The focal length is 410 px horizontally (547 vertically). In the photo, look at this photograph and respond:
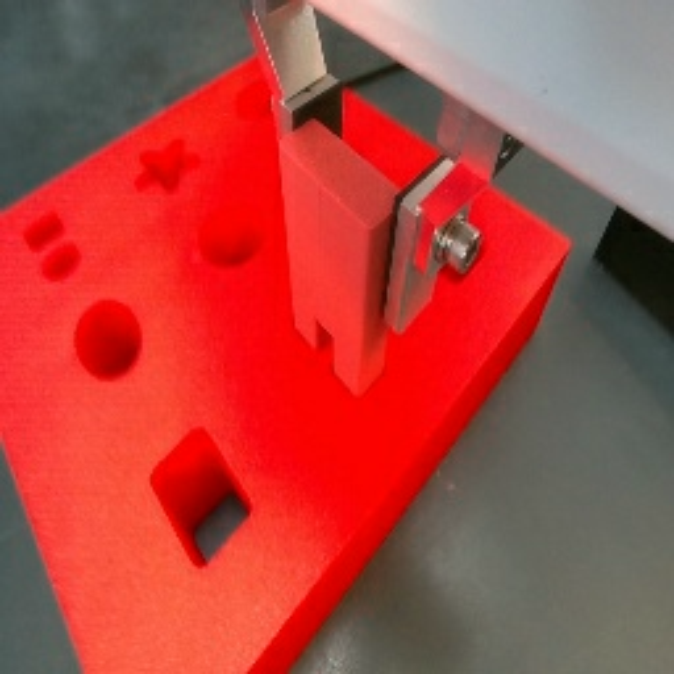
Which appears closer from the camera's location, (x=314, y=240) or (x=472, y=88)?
(x=472, y=88)

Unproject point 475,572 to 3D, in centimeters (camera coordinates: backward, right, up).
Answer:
(-17.8, 6.4, -7.6)

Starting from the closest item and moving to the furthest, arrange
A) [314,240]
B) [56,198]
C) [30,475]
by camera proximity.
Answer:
[314,240] < [30,475] < [56,198]

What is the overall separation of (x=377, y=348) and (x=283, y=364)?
4.4 cm

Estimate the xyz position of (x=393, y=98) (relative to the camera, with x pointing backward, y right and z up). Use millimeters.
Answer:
(-349, 55, 154)

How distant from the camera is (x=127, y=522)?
145mm

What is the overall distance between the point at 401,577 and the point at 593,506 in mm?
93

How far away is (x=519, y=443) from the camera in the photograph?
0.204 metres

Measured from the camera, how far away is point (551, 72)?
0.064 meters

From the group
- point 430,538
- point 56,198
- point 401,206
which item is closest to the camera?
point 401,206

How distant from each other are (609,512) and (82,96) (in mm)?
374

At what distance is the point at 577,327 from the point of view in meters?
0.235

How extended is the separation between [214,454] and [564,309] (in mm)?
205

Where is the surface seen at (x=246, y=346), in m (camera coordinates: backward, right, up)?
(-0.177, -0.036, -0.002)

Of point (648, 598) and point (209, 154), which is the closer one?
point (648, 598)

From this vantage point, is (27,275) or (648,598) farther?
(27,275)

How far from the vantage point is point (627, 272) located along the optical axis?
24.2 centimetres

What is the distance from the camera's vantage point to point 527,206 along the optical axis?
0.282 metres

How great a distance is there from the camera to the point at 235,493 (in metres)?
0.198

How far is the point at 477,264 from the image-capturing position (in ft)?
0.630

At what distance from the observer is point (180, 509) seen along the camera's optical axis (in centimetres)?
17.4

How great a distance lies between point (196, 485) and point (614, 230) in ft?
0.833
